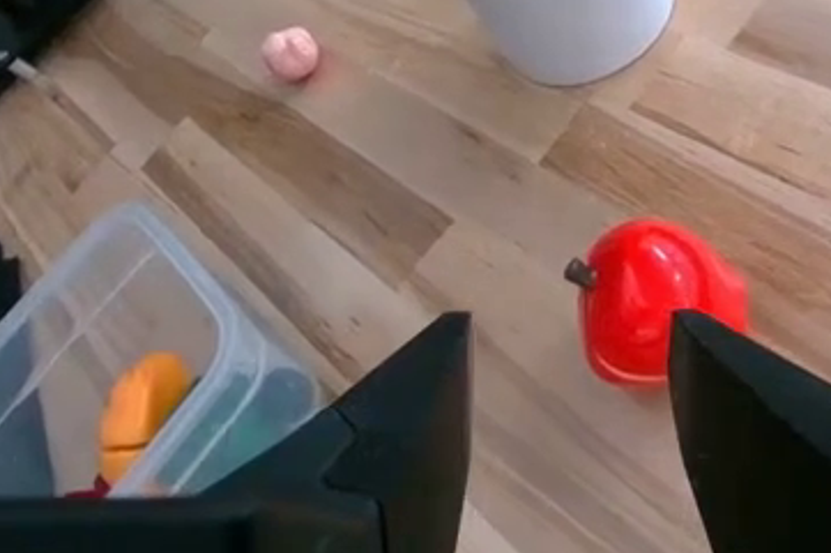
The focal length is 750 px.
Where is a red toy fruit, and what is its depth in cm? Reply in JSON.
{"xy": [650, 273], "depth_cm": 24.9}
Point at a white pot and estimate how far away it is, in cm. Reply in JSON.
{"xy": [574, 12], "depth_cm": 32.3}
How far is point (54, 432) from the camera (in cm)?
39.8
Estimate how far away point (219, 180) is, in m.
0.446
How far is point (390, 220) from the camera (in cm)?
37.7
